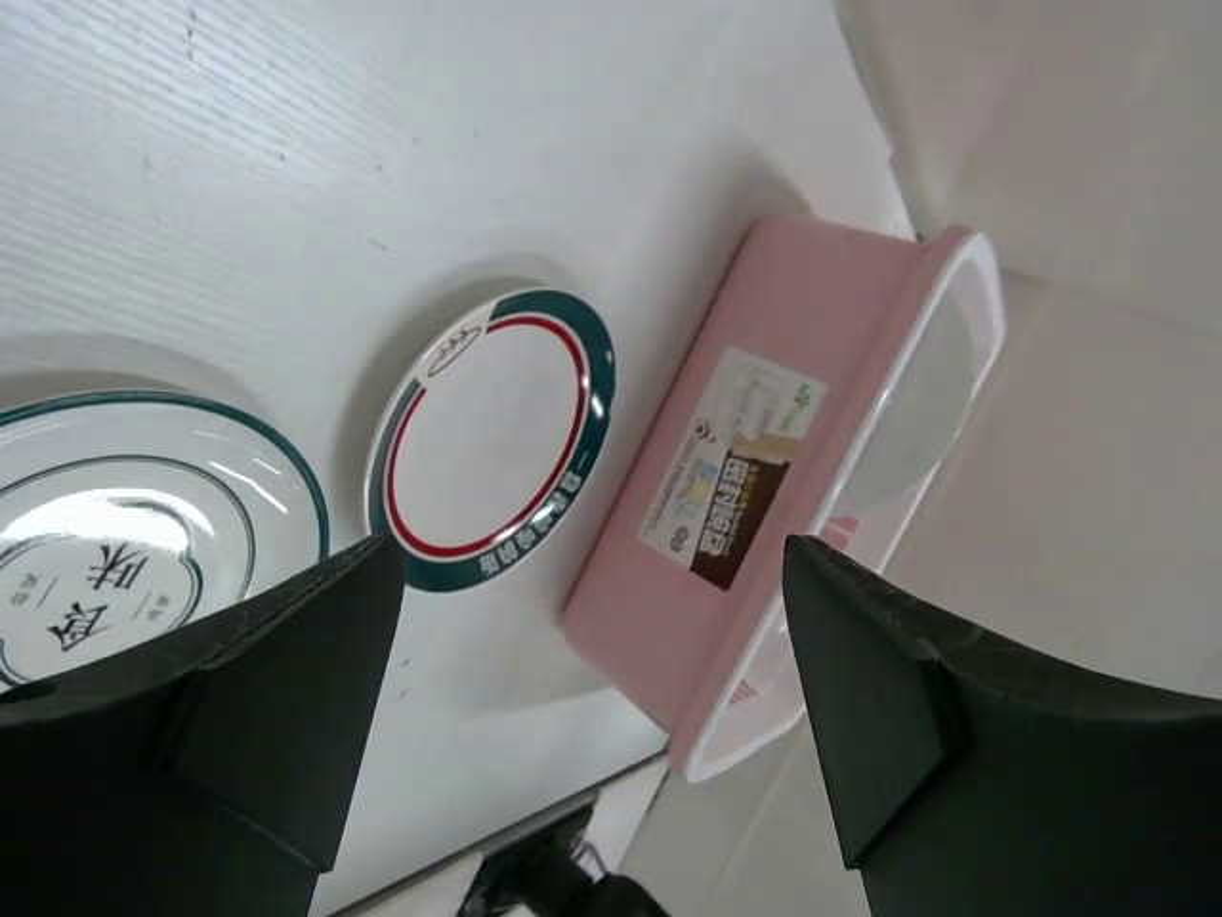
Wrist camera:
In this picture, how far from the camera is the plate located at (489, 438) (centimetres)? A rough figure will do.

41 cm.

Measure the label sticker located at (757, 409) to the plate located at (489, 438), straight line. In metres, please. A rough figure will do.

0.19 m.

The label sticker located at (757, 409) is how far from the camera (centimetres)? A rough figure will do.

49 cm.

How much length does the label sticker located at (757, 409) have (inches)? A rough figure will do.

6 in.

